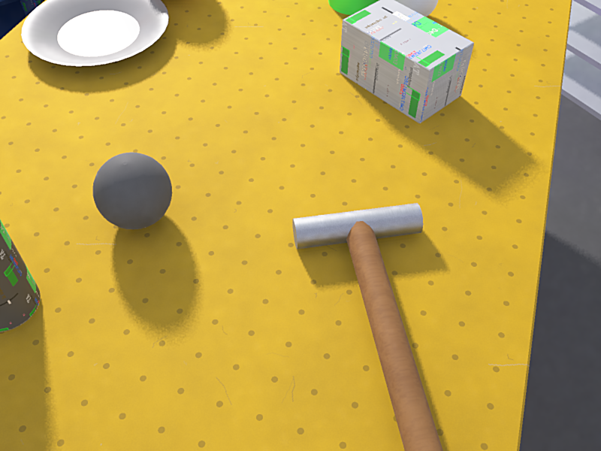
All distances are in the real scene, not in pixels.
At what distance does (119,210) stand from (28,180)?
14.1 centimetres

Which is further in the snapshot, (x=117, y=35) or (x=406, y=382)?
(x=117, y=35)

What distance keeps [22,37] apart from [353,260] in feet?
1.586

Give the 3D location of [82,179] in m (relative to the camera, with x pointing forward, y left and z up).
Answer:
(0.600, 0.209, 0.044)

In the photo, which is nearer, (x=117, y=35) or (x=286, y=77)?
(x=286, y=77)

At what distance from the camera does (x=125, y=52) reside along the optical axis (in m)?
0.711

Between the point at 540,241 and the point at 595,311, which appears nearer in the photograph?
the point at 540,241

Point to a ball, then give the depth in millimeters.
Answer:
(132, 191), 512 millimeters

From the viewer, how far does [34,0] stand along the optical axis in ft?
6.459

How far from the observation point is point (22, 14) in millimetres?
2060

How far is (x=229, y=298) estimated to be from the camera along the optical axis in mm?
514

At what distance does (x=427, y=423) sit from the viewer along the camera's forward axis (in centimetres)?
42.1

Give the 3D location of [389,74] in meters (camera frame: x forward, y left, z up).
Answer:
(0.647, -0.092, 0.155)

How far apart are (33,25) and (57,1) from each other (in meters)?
0.054

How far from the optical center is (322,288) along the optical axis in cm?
52.0

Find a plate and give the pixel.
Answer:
(93, 29)

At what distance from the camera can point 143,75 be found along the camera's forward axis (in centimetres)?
70.4

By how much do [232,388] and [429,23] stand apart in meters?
0.422

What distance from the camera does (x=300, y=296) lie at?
0.515 meters
